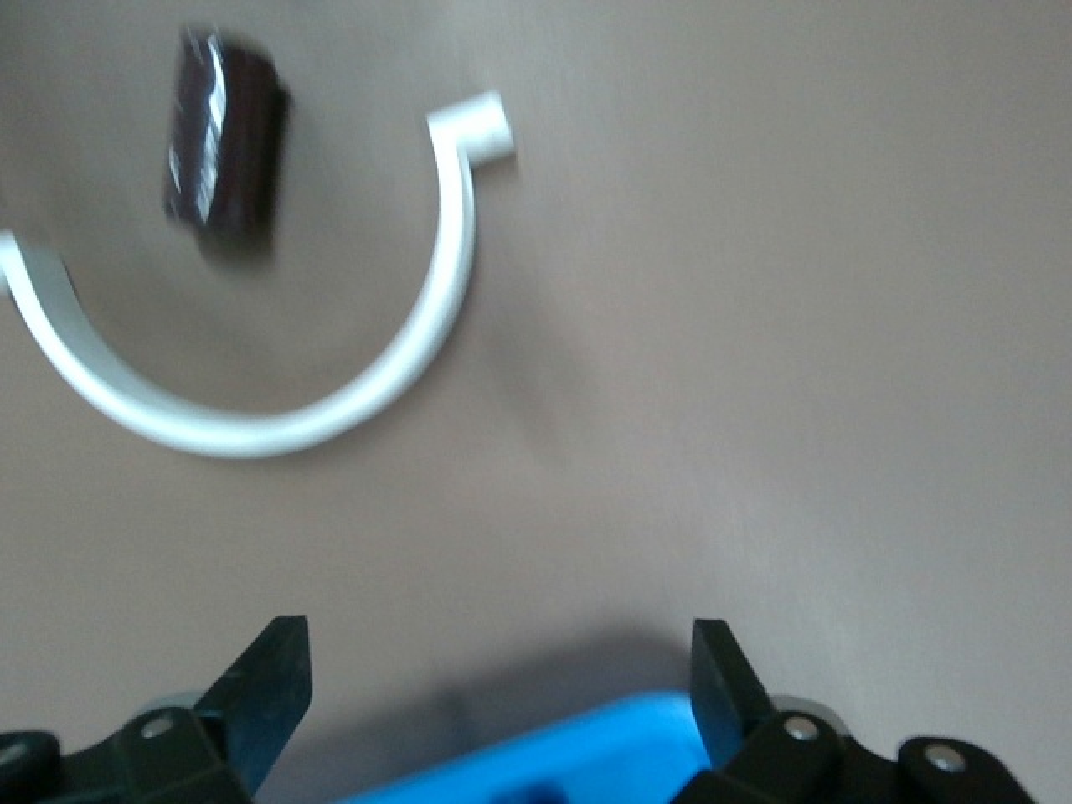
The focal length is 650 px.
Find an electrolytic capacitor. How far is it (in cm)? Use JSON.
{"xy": [223, 136], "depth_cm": 21.1}
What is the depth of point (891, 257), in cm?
23.4
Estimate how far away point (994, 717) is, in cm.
25.0
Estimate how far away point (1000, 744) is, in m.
0.251
